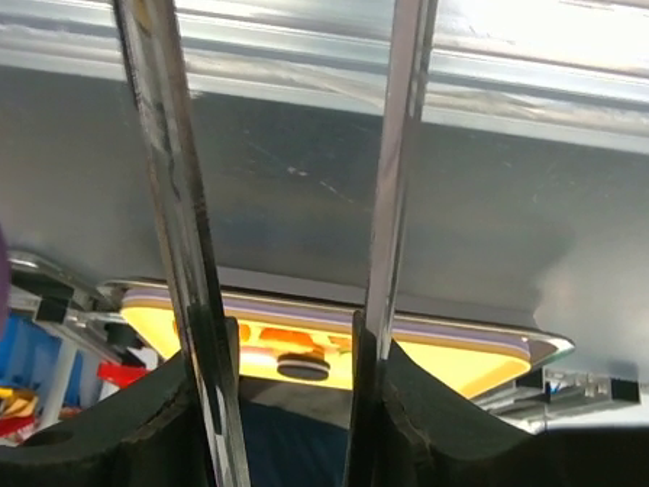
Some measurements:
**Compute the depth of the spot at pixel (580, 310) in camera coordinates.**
~0.435 m

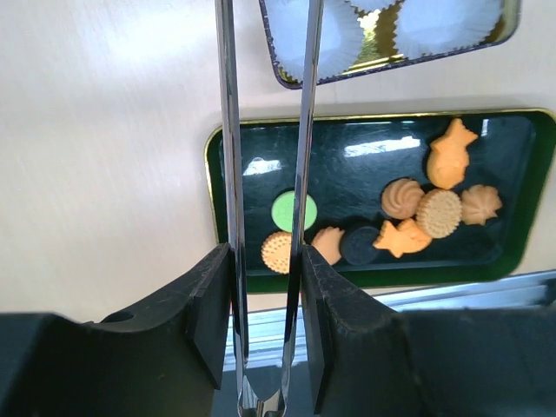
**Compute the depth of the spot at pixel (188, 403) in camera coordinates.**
~0.079 m

